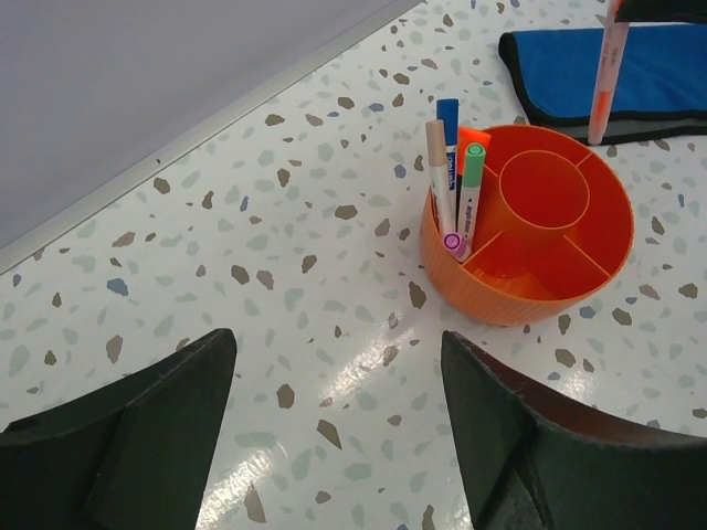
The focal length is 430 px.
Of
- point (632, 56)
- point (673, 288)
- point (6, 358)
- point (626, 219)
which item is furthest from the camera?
point (632, 56)

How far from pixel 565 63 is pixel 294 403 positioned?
0.467 metres

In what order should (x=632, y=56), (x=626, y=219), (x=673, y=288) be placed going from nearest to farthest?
1. (x=626, y=219)
2. (x=673, y=288)
3. (x=632, y=56)

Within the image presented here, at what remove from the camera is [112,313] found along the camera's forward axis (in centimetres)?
35.7

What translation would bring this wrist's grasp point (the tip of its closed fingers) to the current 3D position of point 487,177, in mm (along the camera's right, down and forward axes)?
(100, -91, 164)

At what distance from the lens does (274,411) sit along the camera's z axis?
33.9 centimetres

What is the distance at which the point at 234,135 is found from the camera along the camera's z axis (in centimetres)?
42.9

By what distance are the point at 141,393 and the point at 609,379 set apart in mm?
387

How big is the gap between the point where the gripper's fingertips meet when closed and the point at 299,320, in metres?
0.223

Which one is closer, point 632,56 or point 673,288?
point 673,288

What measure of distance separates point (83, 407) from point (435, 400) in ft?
0.999

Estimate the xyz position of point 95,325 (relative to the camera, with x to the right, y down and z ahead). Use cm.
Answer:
(-21.9, 4.7, 35.3)

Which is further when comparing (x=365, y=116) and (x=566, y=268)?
(x=365, y=116)

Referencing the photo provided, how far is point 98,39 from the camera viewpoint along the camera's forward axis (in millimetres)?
326

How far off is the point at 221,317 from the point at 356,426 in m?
0.143

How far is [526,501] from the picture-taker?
0.076 meters

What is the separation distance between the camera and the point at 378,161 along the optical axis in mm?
429

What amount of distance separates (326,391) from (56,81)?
32.0 cm

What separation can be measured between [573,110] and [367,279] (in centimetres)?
30.0

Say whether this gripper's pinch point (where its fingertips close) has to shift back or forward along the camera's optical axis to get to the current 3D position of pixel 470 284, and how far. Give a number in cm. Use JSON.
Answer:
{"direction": "forward", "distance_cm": 15.2}

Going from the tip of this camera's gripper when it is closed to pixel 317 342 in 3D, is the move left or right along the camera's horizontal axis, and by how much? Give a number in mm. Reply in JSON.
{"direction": "left", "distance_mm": 28}

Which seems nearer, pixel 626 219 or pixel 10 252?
pixel 626 219

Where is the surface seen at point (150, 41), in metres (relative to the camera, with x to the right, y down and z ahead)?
(-0.176, -0.191, 0.358)

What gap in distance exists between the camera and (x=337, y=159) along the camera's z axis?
42.7 cm

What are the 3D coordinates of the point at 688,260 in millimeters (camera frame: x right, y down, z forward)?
(320, -8, 415)

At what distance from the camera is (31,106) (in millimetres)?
328

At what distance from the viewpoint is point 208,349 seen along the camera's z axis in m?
0.121
